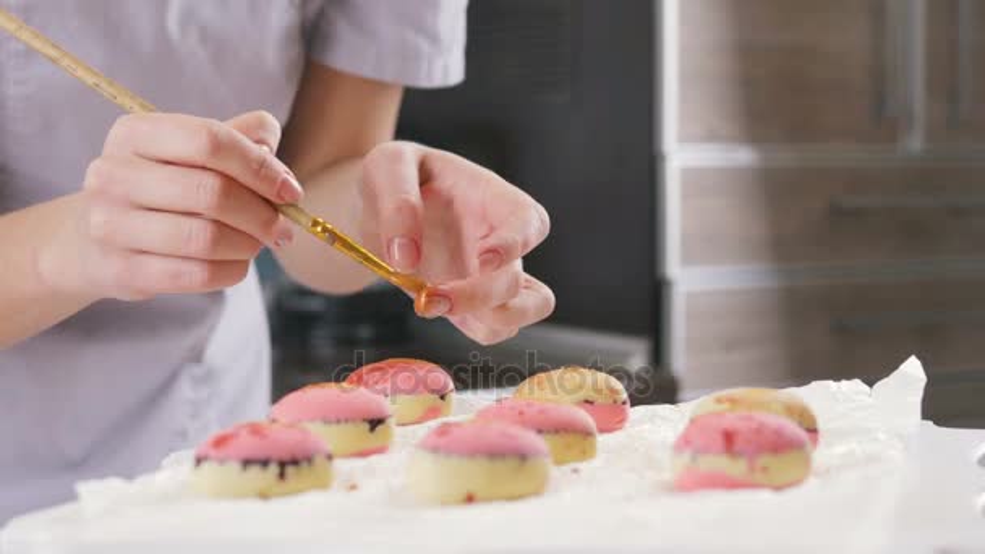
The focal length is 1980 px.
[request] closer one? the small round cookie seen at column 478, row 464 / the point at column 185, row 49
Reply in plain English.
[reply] Out of the small round cookie seen at column 478, row 464 and the point at column 185, row 49, closest to the camera is the small round cookie seen at column 478, row 464.
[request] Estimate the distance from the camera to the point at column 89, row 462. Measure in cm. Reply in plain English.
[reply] The point at column 89, row 462 appears at a camera distance of 103.0 cm.
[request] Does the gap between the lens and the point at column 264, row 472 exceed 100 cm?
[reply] No
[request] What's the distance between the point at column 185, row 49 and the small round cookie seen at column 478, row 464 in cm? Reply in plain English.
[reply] A string stretched from the point at column 185, row 49 to the small round cookie seen at column 478, row 464 would measure 42.0 cm.
